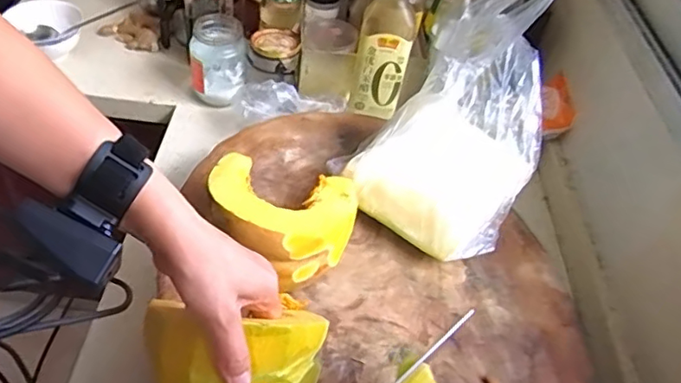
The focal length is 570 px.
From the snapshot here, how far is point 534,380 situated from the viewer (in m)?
0.515

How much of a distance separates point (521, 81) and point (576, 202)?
0.707 feet

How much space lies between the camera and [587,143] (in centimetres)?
87.1

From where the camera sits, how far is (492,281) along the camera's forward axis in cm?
59.1

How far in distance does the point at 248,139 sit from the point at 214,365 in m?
0.348

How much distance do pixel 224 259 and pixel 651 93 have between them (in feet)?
1.676

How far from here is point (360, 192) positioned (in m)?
0.604

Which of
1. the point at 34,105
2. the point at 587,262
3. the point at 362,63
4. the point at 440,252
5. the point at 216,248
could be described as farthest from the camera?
the point at 362,63

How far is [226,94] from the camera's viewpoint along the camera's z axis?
2.787 ft

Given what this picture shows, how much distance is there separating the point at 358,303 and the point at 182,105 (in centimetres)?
46.9

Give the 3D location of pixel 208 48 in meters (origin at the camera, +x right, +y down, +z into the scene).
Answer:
(-0.188, -0.204, 0.812)

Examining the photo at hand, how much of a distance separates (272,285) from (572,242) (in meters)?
0.478

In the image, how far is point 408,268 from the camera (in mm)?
583

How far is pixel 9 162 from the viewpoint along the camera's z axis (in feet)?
1.151

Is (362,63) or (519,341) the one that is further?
(362,63)

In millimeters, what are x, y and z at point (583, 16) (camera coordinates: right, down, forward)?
(340, -245, 835)

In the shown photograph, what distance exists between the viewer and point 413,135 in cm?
63.3

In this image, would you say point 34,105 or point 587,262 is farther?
point 587,262

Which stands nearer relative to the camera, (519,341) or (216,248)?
(216,248)

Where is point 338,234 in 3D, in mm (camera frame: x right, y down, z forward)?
(-2, 40, 525)

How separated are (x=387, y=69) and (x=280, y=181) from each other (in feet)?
0.825

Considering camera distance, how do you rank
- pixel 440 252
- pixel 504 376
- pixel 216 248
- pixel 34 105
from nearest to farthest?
pixel 34 105
pixel 216 248
pixel 504 376
pixel 440 252

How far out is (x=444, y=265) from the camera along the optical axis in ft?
1.932
